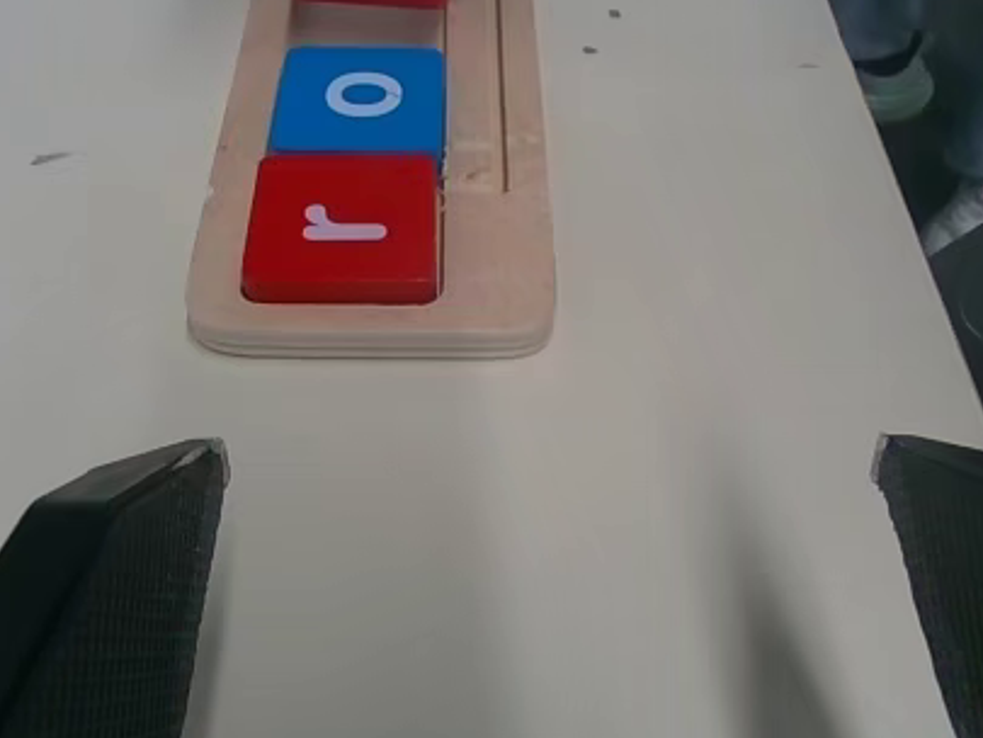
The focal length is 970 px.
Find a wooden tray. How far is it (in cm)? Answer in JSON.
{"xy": [493, 304], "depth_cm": 17.8}
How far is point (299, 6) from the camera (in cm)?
23.4
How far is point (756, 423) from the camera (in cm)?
17.1
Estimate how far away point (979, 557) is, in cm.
8.4
